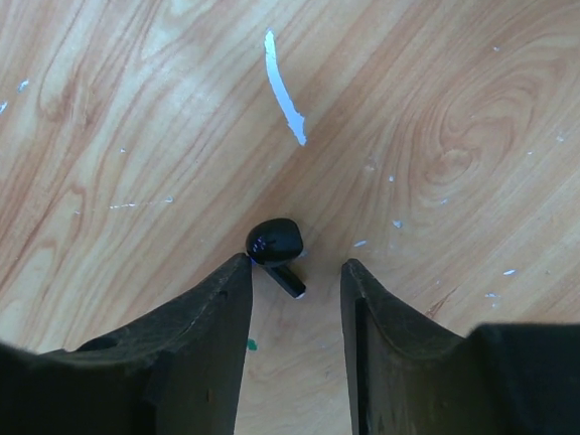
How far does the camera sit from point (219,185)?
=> ~141 mm
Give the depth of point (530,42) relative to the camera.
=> ~118 mm
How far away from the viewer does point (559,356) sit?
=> ~32 mm
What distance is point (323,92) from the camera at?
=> ~127 mm
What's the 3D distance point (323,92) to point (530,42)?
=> ~60 mm
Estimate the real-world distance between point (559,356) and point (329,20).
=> ~110 mm
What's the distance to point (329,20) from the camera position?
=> ~119 mm
